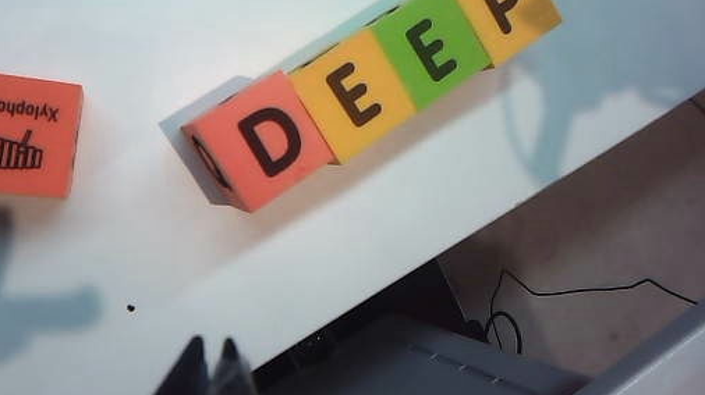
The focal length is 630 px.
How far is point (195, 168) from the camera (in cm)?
33.9
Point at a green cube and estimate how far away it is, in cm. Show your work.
Pixel: (429, 42)
Edges: (407, 3), (455, 85)
Size in the image = sqrt((455 - 407)^2 + (85 - 3)^2) = 95 px
True size ≈ 5.0 cm
Depth = focal length * true size / size in the image = 630 * 5.0 / 95 = 33.2 cm
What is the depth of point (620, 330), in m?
1.305
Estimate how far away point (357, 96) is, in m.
0.311
